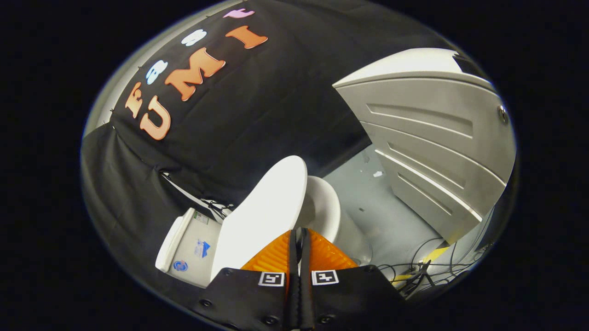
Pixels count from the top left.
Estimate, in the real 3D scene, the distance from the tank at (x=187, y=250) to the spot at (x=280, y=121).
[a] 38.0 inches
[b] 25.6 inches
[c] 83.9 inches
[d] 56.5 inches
a
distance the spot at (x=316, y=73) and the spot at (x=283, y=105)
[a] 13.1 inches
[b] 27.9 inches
a
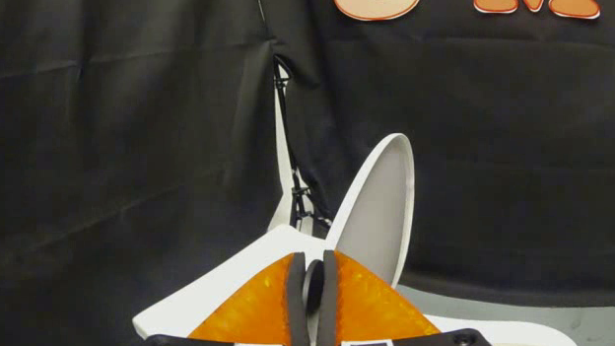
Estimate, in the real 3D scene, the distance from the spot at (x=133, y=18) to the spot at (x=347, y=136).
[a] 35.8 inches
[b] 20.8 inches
a
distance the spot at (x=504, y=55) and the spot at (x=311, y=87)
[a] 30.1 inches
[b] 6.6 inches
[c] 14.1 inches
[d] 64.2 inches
a
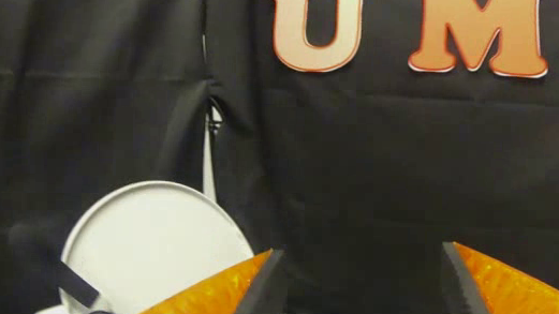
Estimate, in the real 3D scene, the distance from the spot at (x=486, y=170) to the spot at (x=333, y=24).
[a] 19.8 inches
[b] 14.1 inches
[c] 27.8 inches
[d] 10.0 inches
c
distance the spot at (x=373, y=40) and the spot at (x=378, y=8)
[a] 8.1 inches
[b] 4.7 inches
b
